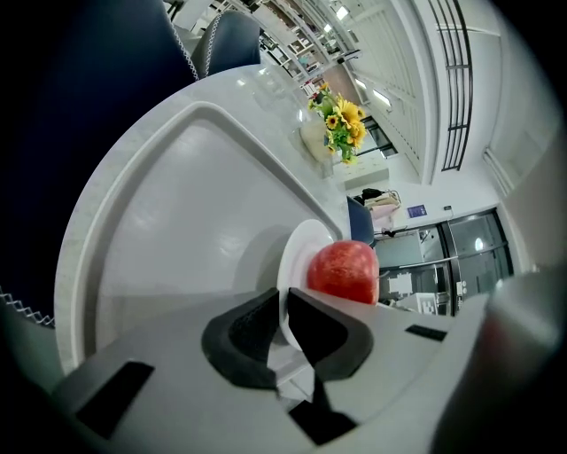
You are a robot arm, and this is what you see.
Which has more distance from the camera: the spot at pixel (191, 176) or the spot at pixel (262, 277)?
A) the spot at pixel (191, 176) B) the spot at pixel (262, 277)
B)
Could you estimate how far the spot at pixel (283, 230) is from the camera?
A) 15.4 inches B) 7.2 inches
B)
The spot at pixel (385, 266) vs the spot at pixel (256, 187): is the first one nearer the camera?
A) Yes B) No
B)
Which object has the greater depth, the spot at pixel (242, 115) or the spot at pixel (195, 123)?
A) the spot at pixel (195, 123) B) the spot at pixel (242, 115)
B)
